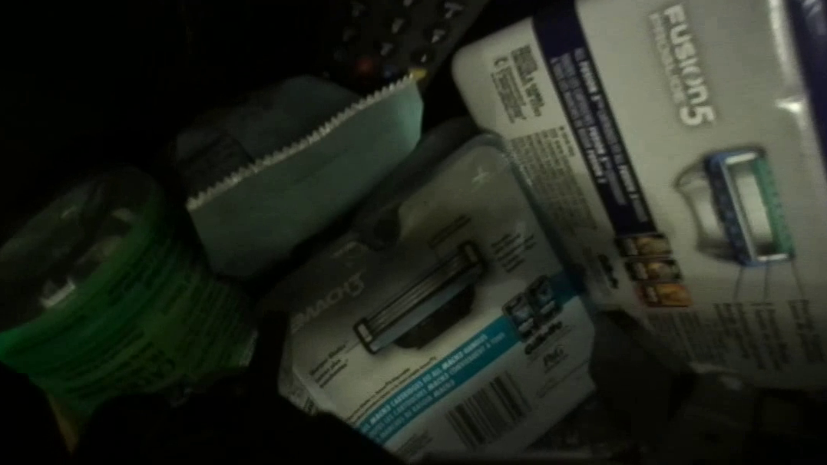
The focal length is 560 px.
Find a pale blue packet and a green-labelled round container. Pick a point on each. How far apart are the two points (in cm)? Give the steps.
Pale blue packet: at (314, 173), depth: about 17.0 cm
Green-labelled round container: at (137, 324), depth: about 15.2 cm
Difference across the image: about 6.4 cm
Depth difference = 17.0 - 15.2 = 1.8 cm
Distance = sqrt(difference across the image^2 + depth difference^2) = sqrt(6.4^2 + 1.8^2) = 6.6 cm
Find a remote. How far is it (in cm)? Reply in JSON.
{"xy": [412, 18], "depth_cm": 17.0}
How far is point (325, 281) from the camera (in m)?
0.18
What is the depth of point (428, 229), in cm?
18.4
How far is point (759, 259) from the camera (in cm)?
15.9
